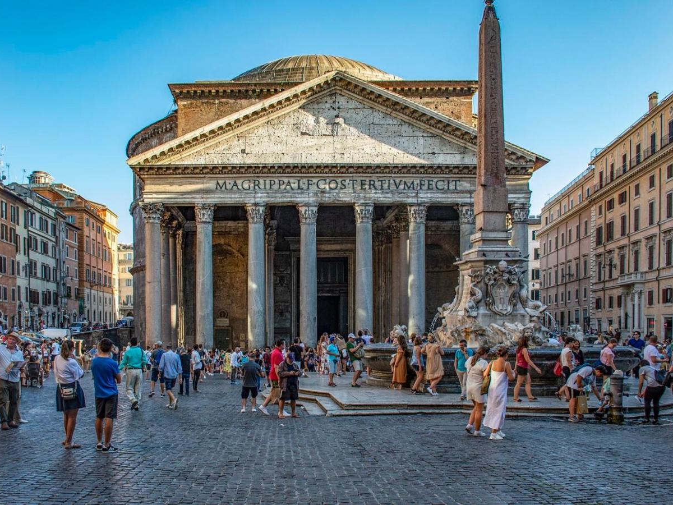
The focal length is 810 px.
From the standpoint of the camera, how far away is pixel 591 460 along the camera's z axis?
923cm

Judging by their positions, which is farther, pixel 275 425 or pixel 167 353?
pixel 167 353

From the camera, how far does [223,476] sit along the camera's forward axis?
845 centimetres

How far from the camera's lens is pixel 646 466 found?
29.4ft

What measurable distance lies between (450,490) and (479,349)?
376 centimetres

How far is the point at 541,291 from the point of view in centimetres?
6918

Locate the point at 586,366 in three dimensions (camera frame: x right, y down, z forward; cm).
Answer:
(403, 183, 1296)

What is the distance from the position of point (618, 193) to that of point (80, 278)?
4709 cm

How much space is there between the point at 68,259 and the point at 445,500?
65.6 meters

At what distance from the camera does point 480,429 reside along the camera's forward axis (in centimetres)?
1171

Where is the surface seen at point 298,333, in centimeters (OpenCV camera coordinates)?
(-194, 407, 4078)

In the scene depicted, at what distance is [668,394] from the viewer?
55.3 feet

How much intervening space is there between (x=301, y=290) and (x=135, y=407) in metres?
16.6

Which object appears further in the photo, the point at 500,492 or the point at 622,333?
the point at 622,333

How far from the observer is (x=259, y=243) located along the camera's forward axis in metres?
31.5

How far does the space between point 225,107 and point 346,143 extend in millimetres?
8570

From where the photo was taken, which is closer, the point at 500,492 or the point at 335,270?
the point at 500,492

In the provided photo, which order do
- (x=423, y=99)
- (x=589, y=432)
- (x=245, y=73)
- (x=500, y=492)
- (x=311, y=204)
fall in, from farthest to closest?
(x=245, y=73), (x=423, y=99), (x=311, y=204), (x=589, y=432), (x=500, y=492)

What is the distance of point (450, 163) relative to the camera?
31577 mm

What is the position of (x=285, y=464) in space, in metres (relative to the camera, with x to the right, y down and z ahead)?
(-0.58, 2.41, 9.16)

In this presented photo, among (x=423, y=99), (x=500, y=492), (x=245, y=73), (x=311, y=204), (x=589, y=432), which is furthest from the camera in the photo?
(x=245, y=73)

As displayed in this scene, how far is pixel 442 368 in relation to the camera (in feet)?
50.2

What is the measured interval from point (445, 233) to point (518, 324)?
24135 mm
